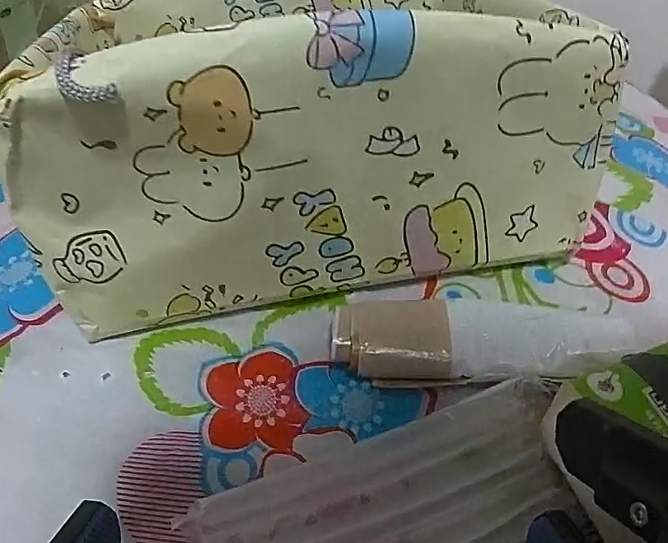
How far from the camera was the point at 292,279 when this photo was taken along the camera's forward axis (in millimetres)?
167

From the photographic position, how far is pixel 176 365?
0.159m

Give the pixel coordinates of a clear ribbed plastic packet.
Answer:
(364, 521)

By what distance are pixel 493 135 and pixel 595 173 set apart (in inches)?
2.07

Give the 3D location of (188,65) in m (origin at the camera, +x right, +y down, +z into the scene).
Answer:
(-0.034, -0.050, 0.110)

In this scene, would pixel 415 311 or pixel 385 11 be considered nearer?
pixel 385 11

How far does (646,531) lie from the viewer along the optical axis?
2.83 inches

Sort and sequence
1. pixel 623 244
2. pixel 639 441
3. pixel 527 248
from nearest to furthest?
1. pixel 639 441
2. pixel 527 248
3. pixel 623 244

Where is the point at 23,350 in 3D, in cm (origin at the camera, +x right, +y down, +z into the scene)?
(-11.9, 2.6, 16.7)

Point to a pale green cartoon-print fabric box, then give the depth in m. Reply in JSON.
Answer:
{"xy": [315, 134], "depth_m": 0.132}

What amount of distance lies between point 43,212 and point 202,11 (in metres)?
0.157

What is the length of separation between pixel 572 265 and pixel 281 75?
14.4 centimetres

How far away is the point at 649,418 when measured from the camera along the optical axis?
105 millimetres

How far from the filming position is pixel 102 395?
0.150 m

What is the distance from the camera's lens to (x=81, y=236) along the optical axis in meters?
0.136

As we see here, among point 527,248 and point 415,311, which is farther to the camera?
point 527,248

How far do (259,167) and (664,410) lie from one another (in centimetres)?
12.4

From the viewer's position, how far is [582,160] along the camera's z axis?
16.3 cm

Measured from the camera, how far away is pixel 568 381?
0.114 m
